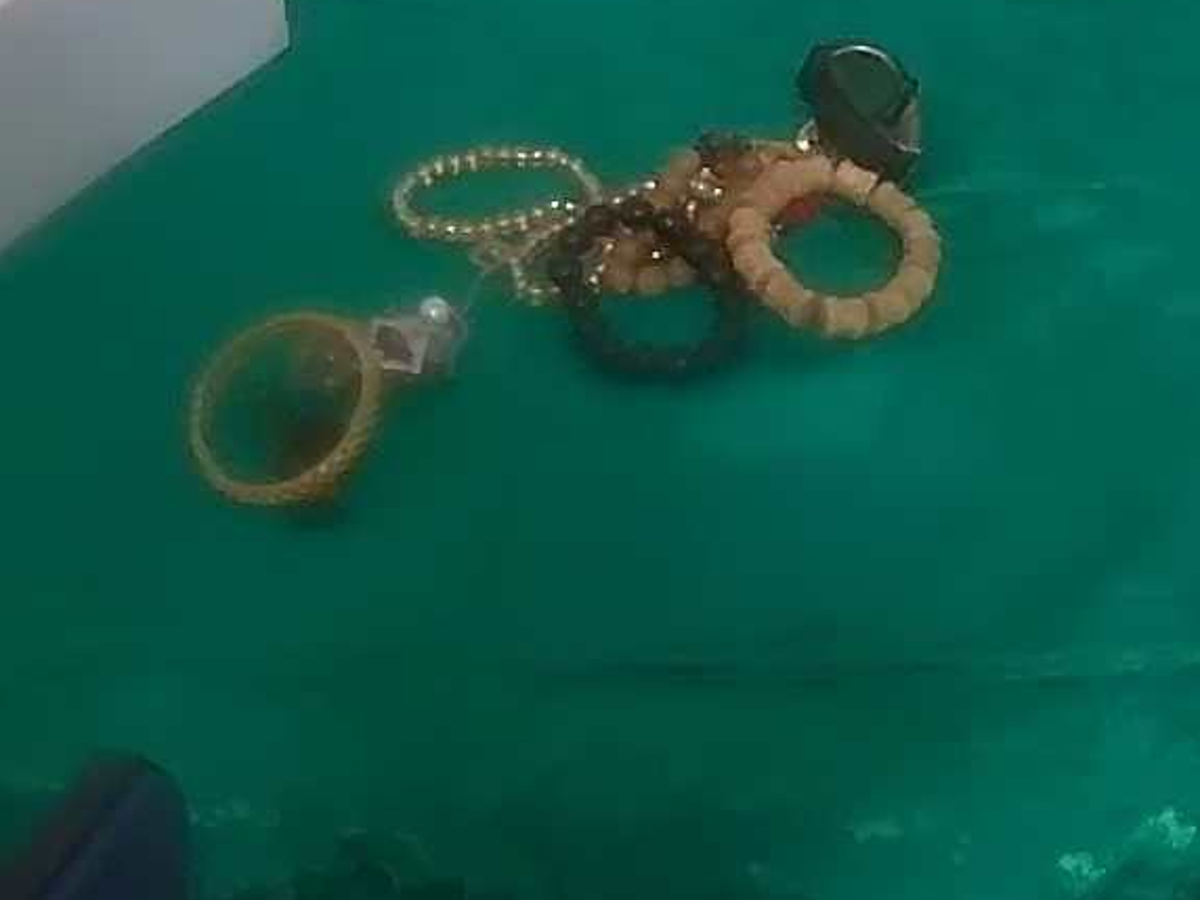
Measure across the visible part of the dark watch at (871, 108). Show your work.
Real span ≈ 5.7 cm
Edge pixels: (796, 75), (921, 130)
Span in the image = √((921 − 796)² + (130 − 75)²) = 137 px
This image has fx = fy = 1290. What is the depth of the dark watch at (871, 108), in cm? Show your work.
Distance from the camera = focal length × real span / span in the image = 1290 × 5.7 / 137 = 53.7 cm
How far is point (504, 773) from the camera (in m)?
0.306
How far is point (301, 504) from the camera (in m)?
0.379
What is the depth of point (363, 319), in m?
0.446
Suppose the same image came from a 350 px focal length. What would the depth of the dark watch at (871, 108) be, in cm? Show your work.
Distance from the camera = focal length × real span / span in the image = 350 × 5.7 / 137 = 14.6 cm
